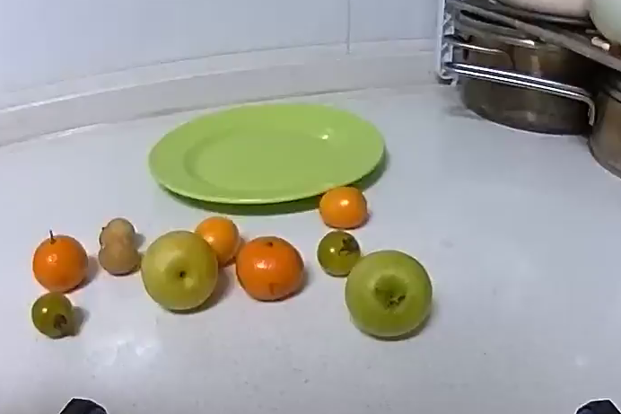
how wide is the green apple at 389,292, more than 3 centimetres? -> yes
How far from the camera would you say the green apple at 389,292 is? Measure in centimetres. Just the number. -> 30.3
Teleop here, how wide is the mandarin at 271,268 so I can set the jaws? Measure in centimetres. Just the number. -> 4.3
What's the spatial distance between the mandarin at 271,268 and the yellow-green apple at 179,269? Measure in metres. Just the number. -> 0.056
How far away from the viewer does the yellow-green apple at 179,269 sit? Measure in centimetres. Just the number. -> 32.1
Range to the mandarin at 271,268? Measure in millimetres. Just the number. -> 337
